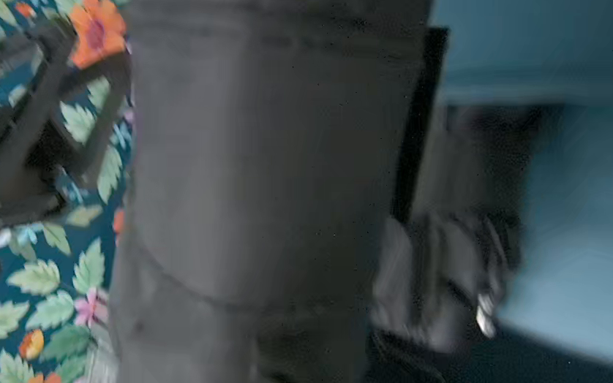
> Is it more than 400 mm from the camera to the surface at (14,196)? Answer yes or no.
no
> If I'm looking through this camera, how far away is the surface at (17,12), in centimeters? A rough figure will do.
approx. 59 cm
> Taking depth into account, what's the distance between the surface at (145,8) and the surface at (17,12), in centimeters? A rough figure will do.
approx. 67 cm
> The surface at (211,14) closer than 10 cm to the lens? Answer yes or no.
yes
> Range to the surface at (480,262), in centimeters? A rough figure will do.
approx. 20 cm
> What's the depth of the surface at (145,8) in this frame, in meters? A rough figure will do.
approx. 0.06 m
